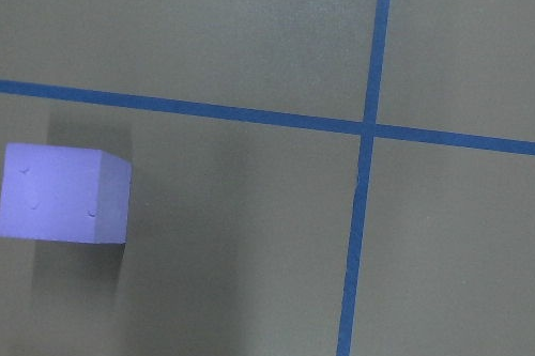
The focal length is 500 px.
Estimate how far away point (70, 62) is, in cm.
37.5
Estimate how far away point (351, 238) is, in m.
0.38
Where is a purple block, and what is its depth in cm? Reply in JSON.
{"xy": [65, 194], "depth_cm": 31.1}
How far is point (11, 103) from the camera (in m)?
0.37
